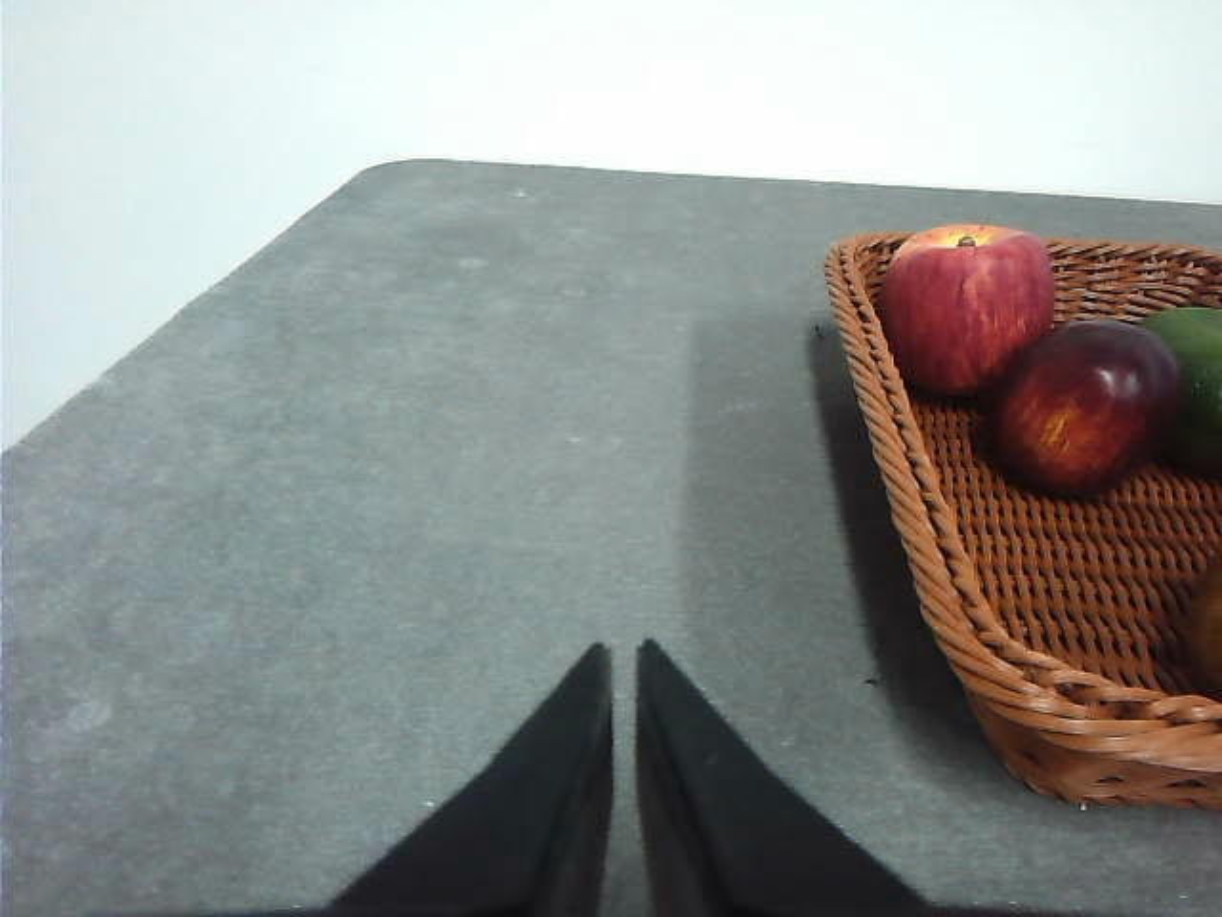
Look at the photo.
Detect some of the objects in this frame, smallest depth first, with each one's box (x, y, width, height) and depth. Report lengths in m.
1. brown wicker basket: [825, 233, 397, 575]; 0.276 m
2. red apple: [987, 319, 193, 176]; 0.299 m
3. red apple: [882, 224, 172, 171]; 0.346 m

